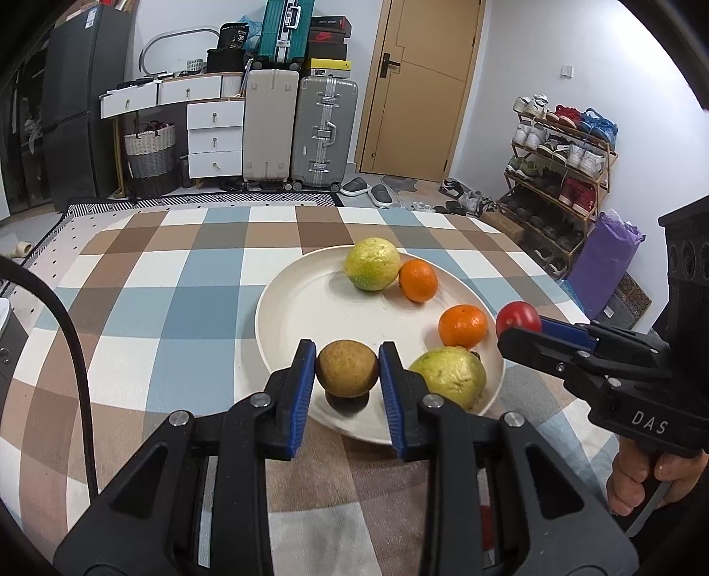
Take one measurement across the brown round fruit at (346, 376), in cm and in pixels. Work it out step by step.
Actual size ≈ 2.8 cm
Opposite edges: (344, 398), (350, 339)
Apparent size = √((350 − 344)² + (398 − 339)²) = 59 px
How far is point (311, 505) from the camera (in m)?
0.124
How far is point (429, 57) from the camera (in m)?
1.755
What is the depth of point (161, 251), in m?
0.296
